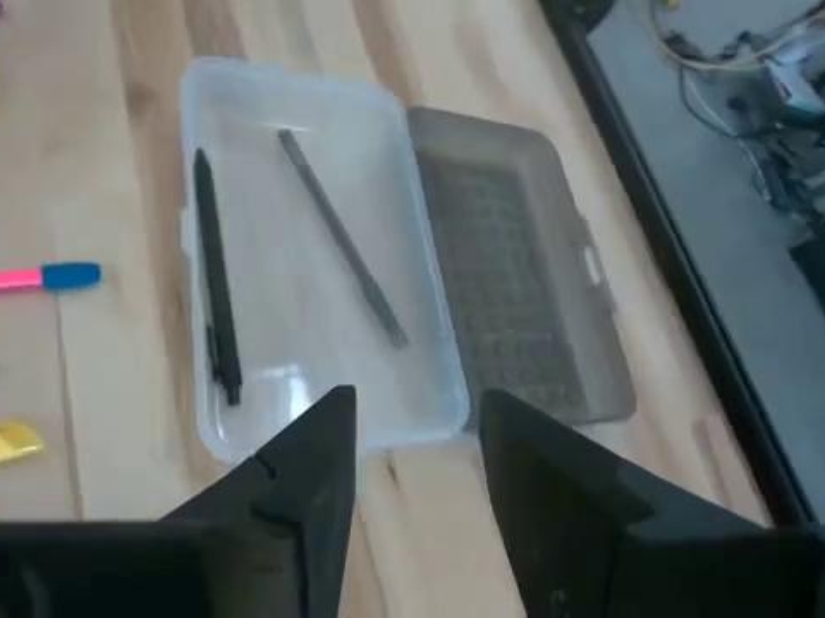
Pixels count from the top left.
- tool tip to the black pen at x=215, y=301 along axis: 17cm
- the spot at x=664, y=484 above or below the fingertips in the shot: below
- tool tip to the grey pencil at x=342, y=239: 23cm
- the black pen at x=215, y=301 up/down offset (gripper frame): down: 4cm
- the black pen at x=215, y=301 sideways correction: left: 9cm
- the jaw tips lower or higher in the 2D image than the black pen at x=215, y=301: lower
